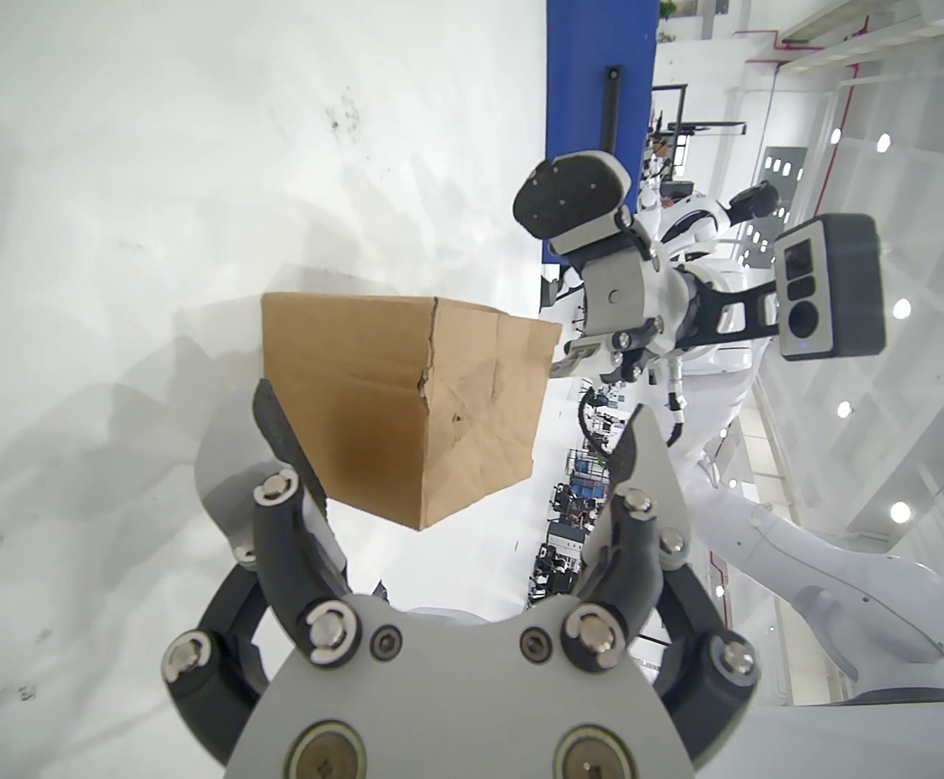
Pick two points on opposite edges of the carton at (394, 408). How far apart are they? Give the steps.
Actual size: about 8.1 cm
Endpoints: (376, 514), (415, 296)
Size in the image = sqrt((415 - 376)^2 + (514 - 296)^2) = 221 px
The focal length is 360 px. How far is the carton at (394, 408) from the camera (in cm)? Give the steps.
Depth = focal length * actual size / size in the image = 360 * 8.1 / 221 = 13.2 cm
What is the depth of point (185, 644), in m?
0.067
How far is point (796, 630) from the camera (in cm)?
425.6
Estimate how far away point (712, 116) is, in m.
5.090
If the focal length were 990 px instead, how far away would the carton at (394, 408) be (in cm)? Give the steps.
Depth = focal length * actual size / size in the image = 990 * 8.1 / 221 = 36.3 cm
